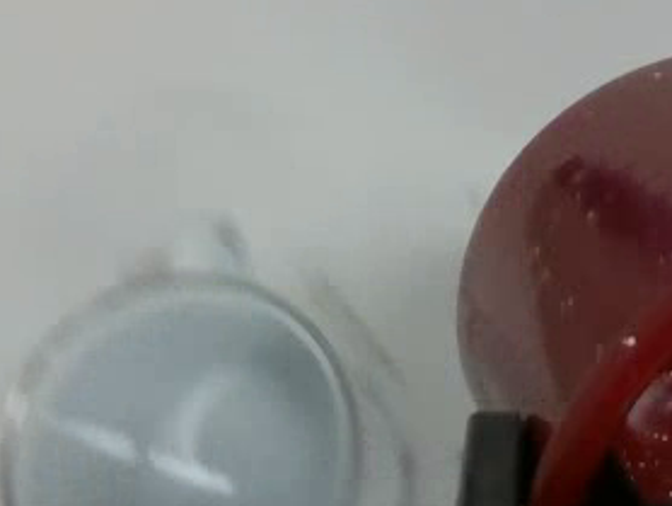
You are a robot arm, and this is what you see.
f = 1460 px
<question>Tell me if the spot at <383, 35> is nearer to the camera than 0.63 m. Format: JSON</question>
<answer>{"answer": true}</answer>
<question>Along the viewing direction, how far away is the spot at <438, 386>? I need it in meters. A rough figure will do. Format: JSON</question>
<answer>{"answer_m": 0.39}</answer>
<question>What's the camera's distance to the spot at <209, 119>? I need it in meters. A rough figure will do. Format: JSON</question>
<answer>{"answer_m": 0.43}</answer>
<question>Tell me the distance from the viewpoint to the spot at <383, 69>. I need it in meters. A rough figure will do. Format: JSON</question>
<answer>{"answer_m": 0.42}</answer>
<question>Work out how far the spot at <467, 10> is from the camera's viewpoint. I need it in meters. A rough figure will do. Format: JSON</question>
<answer>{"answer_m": 0.42}</answer>
<question>What's the camera's distance to the spot at <204, 497>? I need it in meters. A rough figure will do. Format: JSON</question>
<answer>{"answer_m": 0.39}</answer>
<question>Are the camera and the spot at <605, 52> separated by more than 0.22 m? Format: JSON</question>
<answer>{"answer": true}</answer>
